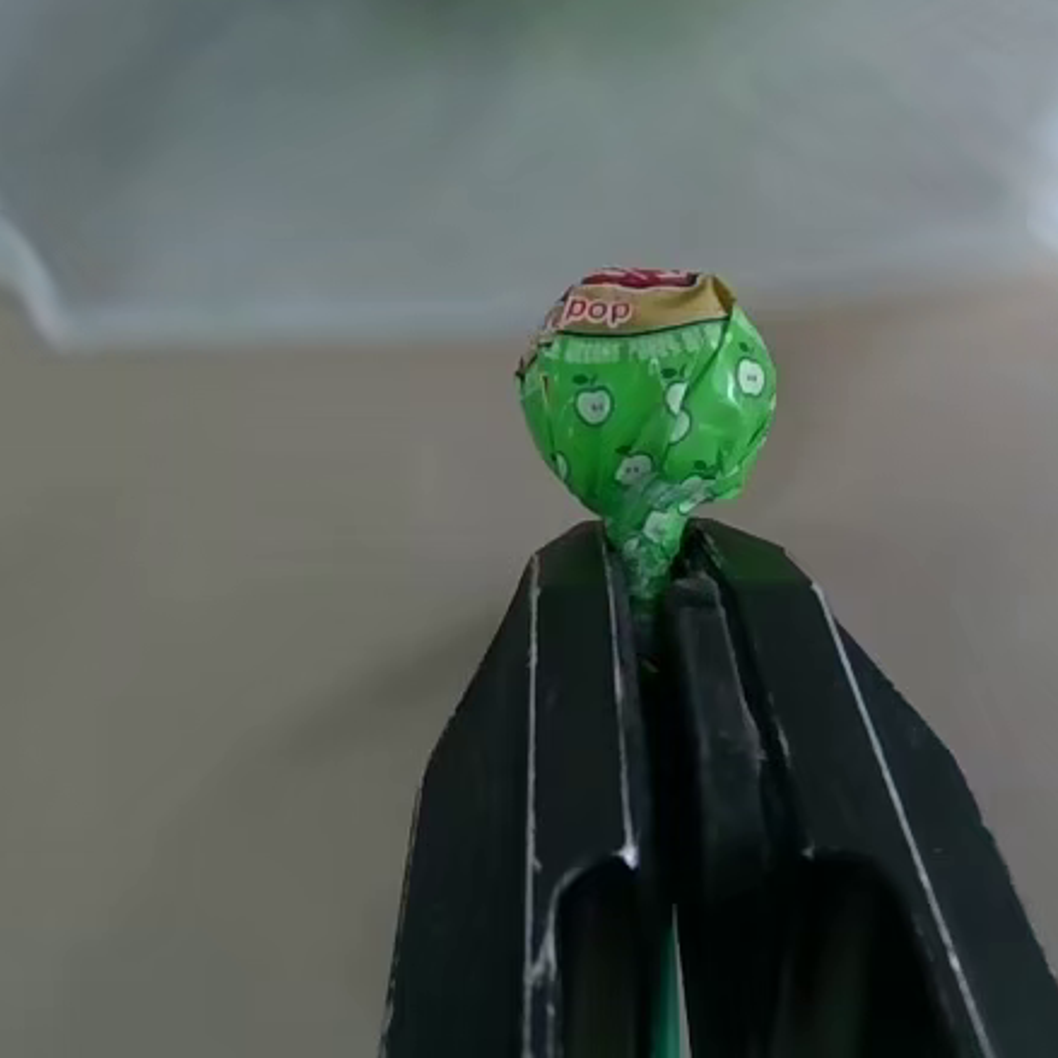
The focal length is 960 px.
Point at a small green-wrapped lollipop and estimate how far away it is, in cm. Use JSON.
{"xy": [649, 422], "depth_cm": 8.5}
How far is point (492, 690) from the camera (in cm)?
6.8
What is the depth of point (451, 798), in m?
0.061
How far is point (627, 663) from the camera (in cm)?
6.9
